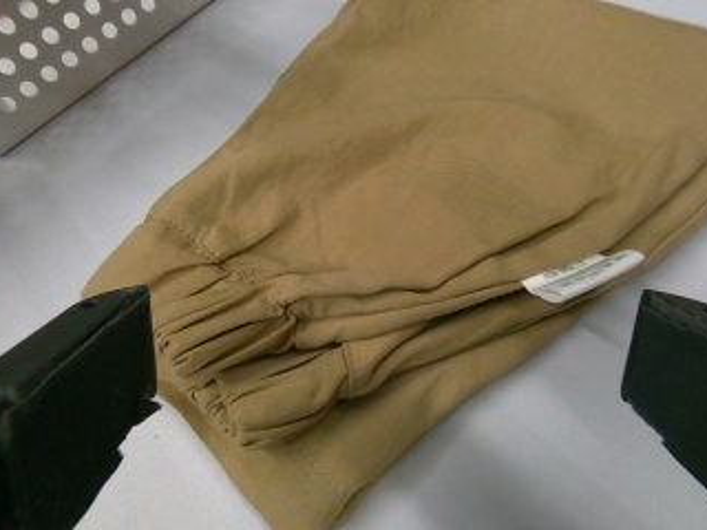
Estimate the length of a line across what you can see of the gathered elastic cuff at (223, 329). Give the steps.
Physical size ≈ 3.7 cm
Endpoints: (175, 380), (270, 281)
Size in the image = √((270 - 175)² + (380 - 281)²) = 137 px
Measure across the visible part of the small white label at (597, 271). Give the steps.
Physical size ≈ 2.8 cm
Endpoints: (532, 294), (643, 256)
Size in the image = √((643 - 532)² + (294 - 256)²) = 117 px
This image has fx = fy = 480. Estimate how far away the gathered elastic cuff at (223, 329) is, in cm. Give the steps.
Depth = focal length × physical size / size in the image = 480 × 3.7 / 137 = 13.0 cm
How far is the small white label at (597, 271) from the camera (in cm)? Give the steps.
Depth = focal length × physical size / size in the image = 480 × 2.8 / 117 = 11.5 cm
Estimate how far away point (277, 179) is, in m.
0.17
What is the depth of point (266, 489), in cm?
13.6
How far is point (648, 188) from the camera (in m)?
0.14
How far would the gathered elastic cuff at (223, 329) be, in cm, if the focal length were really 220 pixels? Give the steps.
Depth = focal length × physical size / size in the image = 220 × 3.7 / 137 = 5.9 cm
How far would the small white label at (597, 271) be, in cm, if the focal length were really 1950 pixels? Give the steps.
Depth = focal length × physical size / size in the image = 1950 × 2.8 / 117 = 46.7 cm
